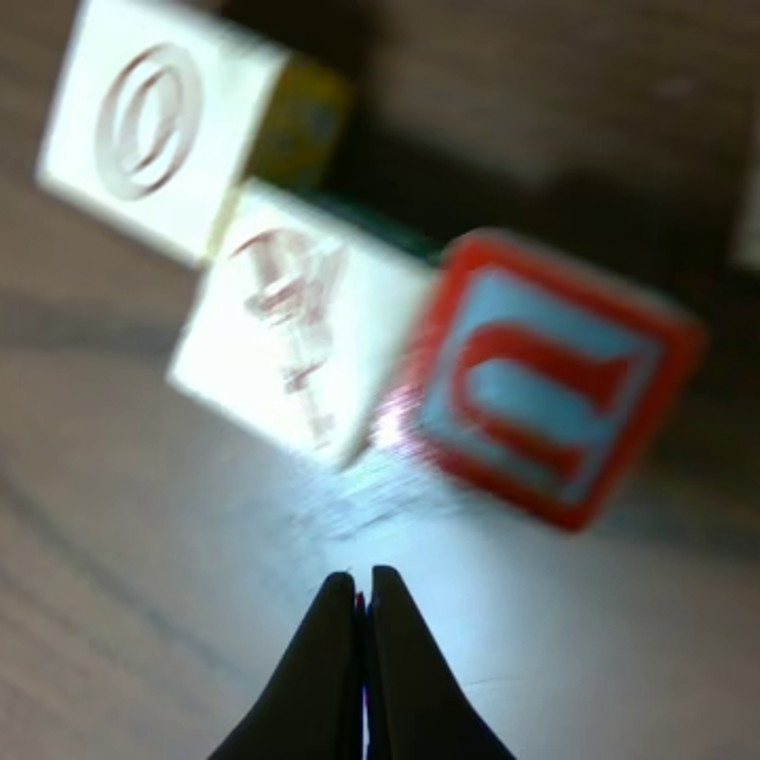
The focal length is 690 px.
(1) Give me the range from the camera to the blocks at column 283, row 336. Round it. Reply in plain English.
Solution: The z-distance from the camera to the blocks at column 283, row 336 is 4 inches.
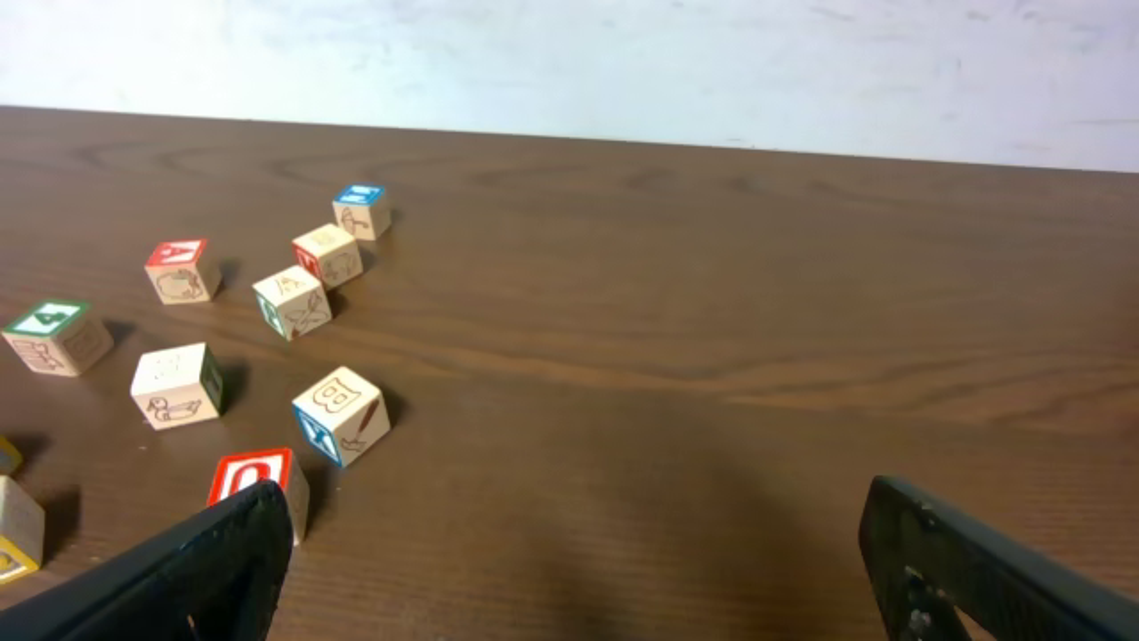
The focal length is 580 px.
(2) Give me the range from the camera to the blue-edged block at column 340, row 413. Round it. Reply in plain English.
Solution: The z-distance from the camera to the blue-edged block at column 340, row 413 is 10 inches.
